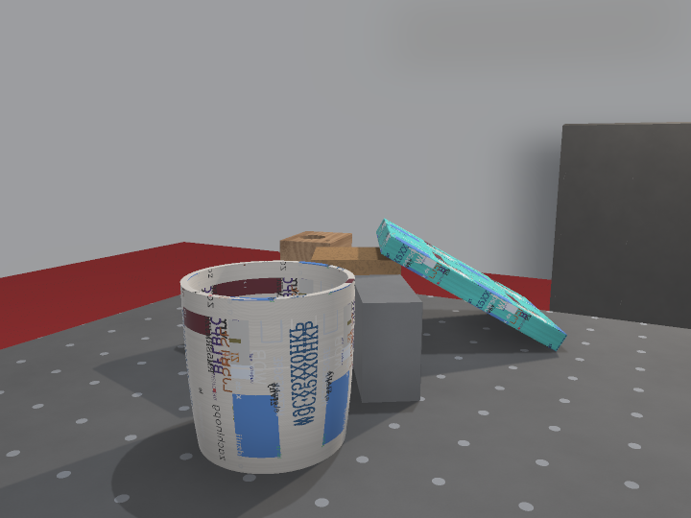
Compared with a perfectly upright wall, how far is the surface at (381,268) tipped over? 0°
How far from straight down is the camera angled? 79°
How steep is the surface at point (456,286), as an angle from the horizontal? 90°
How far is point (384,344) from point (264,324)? 12 cm
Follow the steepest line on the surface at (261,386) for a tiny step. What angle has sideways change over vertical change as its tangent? 3°
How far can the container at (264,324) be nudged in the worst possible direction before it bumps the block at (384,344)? 2 cm
